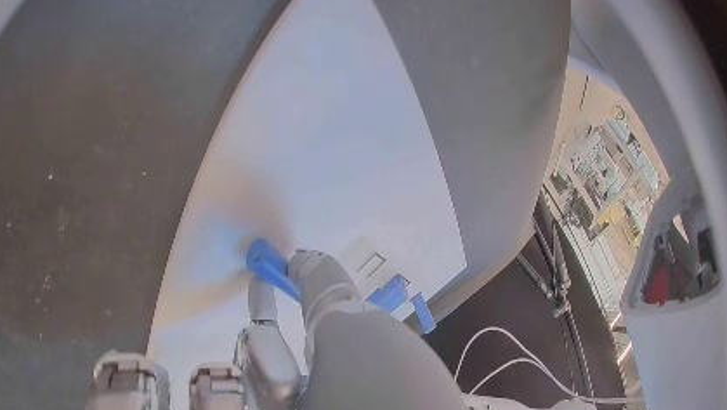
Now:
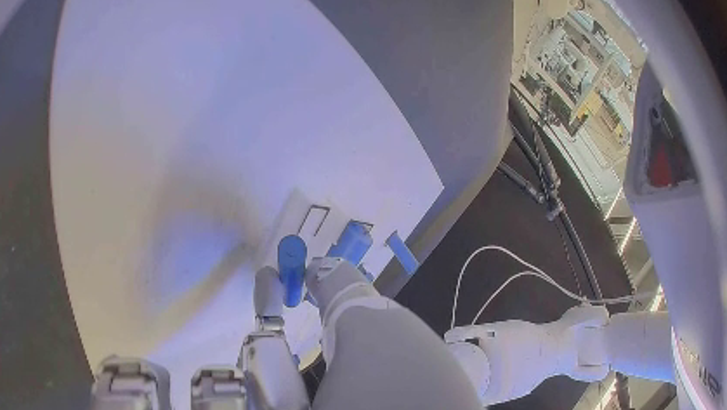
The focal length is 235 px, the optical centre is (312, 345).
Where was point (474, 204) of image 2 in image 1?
[489, 284]
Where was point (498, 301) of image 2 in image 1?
[497, 380]
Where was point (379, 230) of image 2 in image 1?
[412, 287]
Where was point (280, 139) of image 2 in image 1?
[371, 196]
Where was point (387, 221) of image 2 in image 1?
[419, 282]
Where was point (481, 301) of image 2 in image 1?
[481, 375]
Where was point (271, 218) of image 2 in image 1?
[343, 251]
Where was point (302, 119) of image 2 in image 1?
[390, 187]
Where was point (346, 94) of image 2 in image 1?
[422, 179]
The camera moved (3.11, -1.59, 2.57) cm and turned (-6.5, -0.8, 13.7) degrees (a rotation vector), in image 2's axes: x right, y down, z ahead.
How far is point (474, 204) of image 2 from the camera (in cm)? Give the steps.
Match in image 1: (489, 284)
Lens distortion: too large to triangulate
Depth ≈ 53.8 cm
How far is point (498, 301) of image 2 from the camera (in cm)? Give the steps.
Match in image 1: (497, 380)
Lens distortion: too large to triangulate
Depth ≈ 56.4 cm
